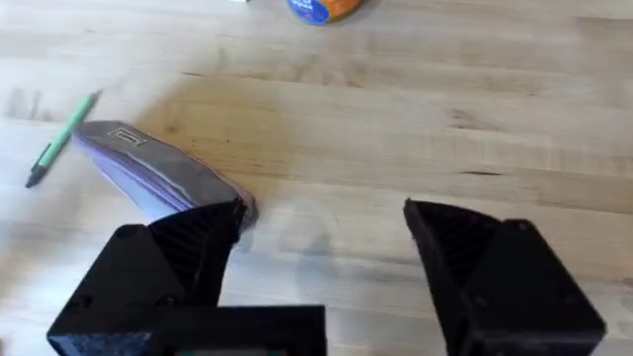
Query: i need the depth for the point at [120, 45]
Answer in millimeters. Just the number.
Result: 521
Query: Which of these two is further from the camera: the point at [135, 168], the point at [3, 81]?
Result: point at [3, 81]
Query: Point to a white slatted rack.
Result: not in frame
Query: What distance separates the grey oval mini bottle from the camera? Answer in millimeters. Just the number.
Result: not in view
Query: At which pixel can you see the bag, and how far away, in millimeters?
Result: [163, 173], 363 millimetres
